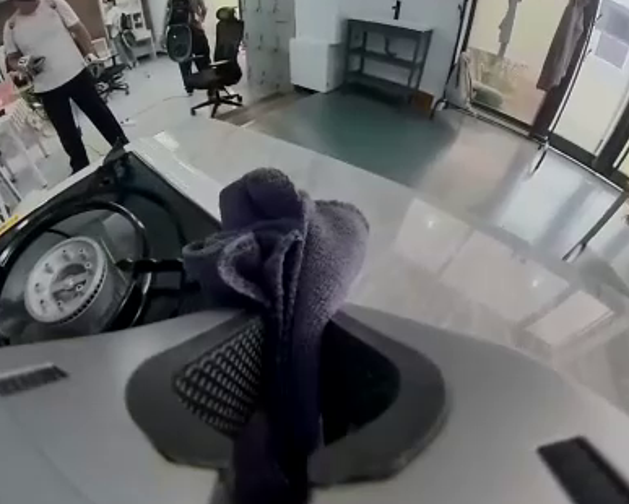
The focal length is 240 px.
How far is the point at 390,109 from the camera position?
1869 millimetres

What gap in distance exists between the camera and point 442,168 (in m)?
1.449

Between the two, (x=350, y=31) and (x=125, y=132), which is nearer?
(x=350, y=31)

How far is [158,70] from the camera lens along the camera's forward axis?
3.194 meters

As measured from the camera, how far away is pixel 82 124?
2.133m

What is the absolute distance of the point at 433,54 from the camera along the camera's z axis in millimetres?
1564

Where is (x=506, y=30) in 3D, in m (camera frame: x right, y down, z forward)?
(1.453, -1.452, 1.060)

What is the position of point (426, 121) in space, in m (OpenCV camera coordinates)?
(0.968, -1.041, 1.780)

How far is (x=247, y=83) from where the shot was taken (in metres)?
2.645

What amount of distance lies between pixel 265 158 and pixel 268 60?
2.726 metres

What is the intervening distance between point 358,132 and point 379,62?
34.80 inches

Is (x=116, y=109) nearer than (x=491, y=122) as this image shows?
No

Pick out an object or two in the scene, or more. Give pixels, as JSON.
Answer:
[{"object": "cloth", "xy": [278, 259]}]

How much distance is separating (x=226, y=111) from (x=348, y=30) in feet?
4.917

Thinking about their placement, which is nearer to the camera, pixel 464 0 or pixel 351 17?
pixel 464 0

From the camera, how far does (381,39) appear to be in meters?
1.644

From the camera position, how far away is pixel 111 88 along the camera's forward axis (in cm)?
263.4

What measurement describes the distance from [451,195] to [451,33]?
1.426m
